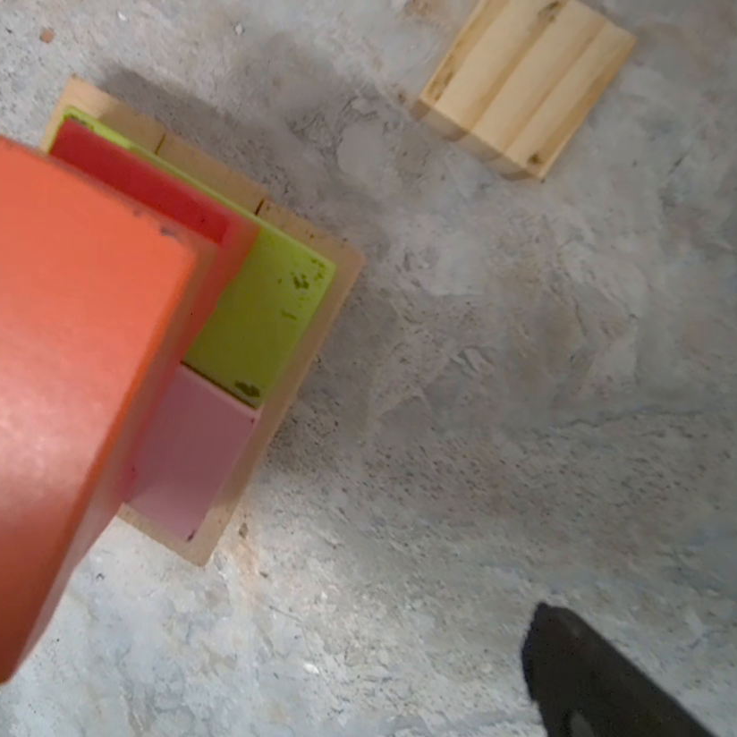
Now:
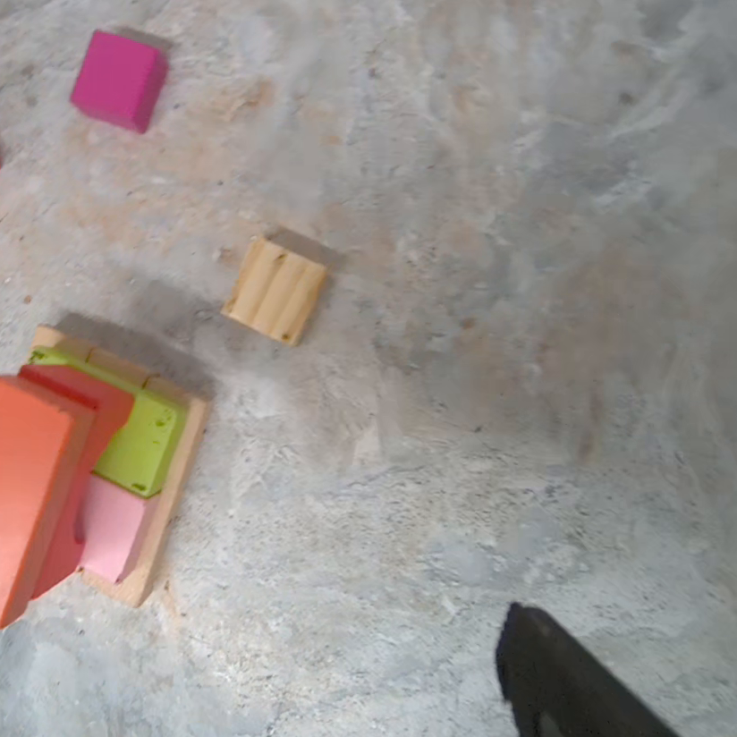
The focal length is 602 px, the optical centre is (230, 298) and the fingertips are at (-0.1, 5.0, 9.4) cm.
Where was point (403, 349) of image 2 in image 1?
[713, 215]
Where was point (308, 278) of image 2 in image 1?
[598, 54]
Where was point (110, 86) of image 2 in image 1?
out of view
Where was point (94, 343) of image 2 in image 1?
[165, 128]
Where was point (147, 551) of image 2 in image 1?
[235, 486]
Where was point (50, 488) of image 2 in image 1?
[137, 380]
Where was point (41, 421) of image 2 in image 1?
[123, 250]
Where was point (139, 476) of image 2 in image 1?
[251, 370]
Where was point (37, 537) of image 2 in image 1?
[99, 469]
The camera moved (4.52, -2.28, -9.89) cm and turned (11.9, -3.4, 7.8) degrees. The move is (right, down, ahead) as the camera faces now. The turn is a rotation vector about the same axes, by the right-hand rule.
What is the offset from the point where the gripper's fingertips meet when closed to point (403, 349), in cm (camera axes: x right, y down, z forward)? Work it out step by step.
Same point in image 1: (713, 215)
Lens distortion: small
With the camera's turn undone = (713, 215) rotated by (-11.9, 3.4, -7.8) degrees = (757, 270)
Parallax in x = 757 - 403 = 354 px
Pixels from centre = 757 - 230 = 527 px
Depth = (focal length * move right - pixels from centre * move ahead) / parallax = (602 * 4.52 - 527 * (-9.89)) / 354 = (2721.04 - (-5212.03)) / 354 = 7933.07 / 354 = 22.4 cm
Right of the camera = (x - centre x) * depth / focal length = (403 - 230) * 22.4 / 602 = 6.4 cm
Down from the camera = (y - centre y) * depth / focal length = (349 - 298) * 22.4 / 602 = 1.9 cm
From the fingertips = (right, down, depth) - fingertips = (6.4, 1.9, 22.4) - (-0.1, 5.0, 9.4) = (6.5, -3.1, 13.0) cm
If I closed now, would that point be between the fingertips? no
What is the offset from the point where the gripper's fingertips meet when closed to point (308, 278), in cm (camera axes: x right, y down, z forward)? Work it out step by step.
Same point in image 1: (598, 54)
Lens distortion: small
With the camera's turn undone = (598, 54) rotated by (-11.9, 3.4, -7.8) degrees = (594, 136)
Parallax in x = 594 - 308 = 286 px
Pixels from centre = 594 - 230 = 364 px
Depth = (focal length * move right - pixels from centre * move ahead) / parallax = (602 * 4.52 - 364 * (-9.89)) / 286 = (2721.04 - (-3599.96)) / 286 = 6321 / 286 = 22.1 cm
Right of the camera = (x - centre x) * depth / focal length = (308 - 230) * 22.1 / 602 = 2.9 cm
Down from the camera = (y - centre y) * depth / focal length = (278 - 298) * 22.1 / 602 = -0.7 cm
From the fingertips = (right, down, depth) - fingertips = (2.9, -0.7, 22.1) - (-0.1, 5.0, 9.4) = (3.0, -5.7, 12.7) cm
If I closed now, would that point be between the fingertips? no
